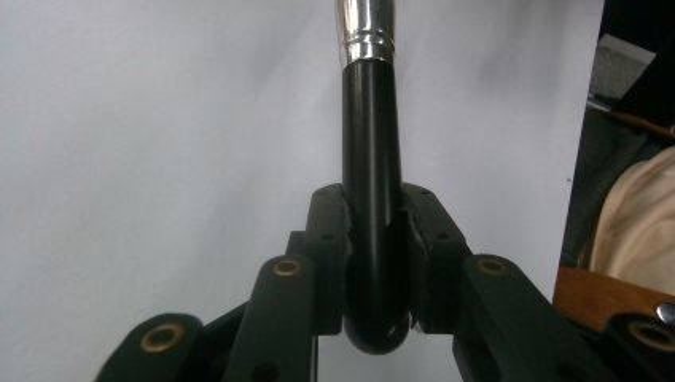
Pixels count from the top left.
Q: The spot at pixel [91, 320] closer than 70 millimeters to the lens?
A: no
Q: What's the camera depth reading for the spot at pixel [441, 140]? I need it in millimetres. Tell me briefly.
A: The camera is 188 millimeters from the spot at pixel [441, 140].
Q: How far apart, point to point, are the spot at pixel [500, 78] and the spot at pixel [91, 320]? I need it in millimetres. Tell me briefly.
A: It comes to 246 millimeters.
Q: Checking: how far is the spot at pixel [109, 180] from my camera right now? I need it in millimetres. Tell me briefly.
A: Its depth is about 150 millimeters.
